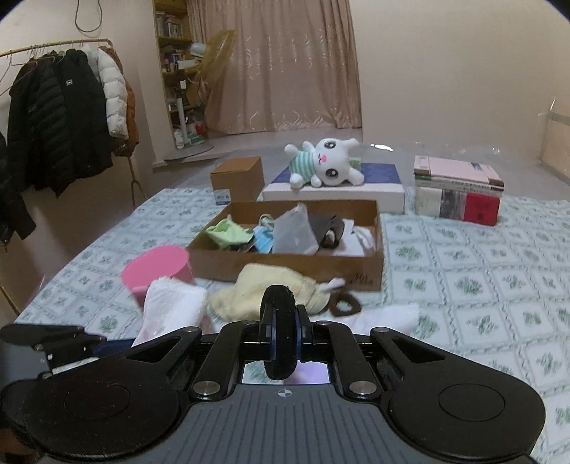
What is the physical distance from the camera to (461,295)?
347 millimetres

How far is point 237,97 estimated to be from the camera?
6.709ft

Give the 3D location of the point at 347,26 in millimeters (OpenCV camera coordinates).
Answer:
(473, -1641, 1445)

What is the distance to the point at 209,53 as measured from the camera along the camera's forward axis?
143.3 centimetres

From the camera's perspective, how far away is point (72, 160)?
823mm

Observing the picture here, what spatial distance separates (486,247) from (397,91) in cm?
109.9

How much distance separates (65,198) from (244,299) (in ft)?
4.727

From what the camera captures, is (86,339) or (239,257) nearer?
(86,339)

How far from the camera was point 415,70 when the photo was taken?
104.2cm

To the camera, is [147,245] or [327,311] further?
[147,245]

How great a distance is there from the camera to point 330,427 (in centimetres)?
4.4

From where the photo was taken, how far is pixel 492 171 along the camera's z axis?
1.712 feet

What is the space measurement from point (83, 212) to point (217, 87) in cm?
154.5

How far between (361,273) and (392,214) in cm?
27.6

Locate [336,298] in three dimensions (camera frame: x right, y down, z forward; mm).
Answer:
(77, 76, 382)

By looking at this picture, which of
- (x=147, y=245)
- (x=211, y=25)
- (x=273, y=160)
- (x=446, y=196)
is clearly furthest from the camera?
(x=211, y=25)

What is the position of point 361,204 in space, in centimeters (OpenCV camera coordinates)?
(16.2, -8.9, 54.1)

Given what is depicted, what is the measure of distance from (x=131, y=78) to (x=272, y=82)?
1124 mm

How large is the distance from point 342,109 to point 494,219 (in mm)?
1702

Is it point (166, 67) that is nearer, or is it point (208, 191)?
point (208, 191)

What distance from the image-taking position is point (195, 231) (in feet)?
2.137

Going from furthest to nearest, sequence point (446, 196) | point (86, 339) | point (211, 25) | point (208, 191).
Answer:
point (211, 25) > point (208, 191) > point (446, 196) > point (86, 339)

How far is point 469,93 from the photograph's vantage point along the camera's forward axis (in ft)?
3.294
